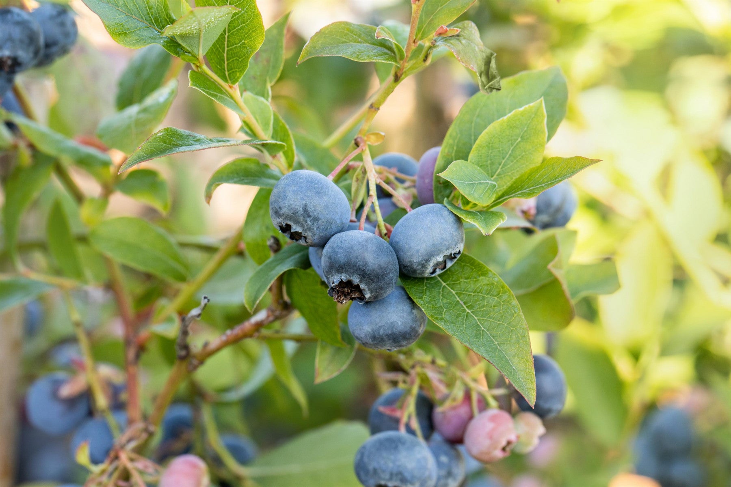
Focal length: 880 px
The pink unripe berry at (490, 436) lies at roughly 7.8 inches from the camera.
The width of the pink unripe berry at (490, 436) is 0.4 inches.
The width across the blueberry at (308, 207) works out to 0.6 inches.
